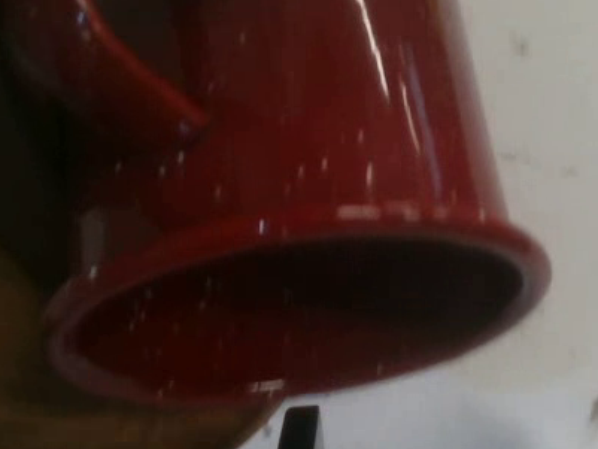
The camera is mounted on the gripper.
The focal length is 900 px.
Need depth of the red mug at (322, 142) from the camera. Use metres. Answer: 0.146 metres
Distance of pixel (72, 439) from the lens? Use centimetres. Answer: 24.3 centimetres
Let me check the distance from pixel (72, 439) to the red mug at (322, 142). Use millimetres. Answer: 136 millimetres
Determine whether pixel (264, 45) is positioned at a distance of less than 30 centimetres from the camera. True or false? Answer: true
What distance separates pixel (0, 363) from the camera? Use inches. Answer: 9.9 inches
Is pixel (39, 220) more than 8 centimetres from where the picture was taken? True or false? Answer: true
